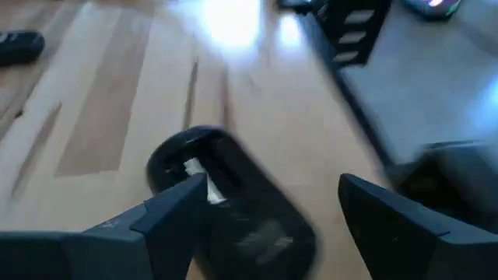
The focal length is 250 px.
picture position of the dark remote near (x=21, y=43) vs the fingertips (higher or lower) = higher
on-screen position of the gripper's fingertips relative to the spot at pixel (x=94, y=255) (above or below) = above
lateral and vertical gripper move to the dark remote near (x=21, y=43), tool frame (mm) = left 255; up 64
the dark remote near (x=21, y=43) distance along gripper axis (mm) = 188
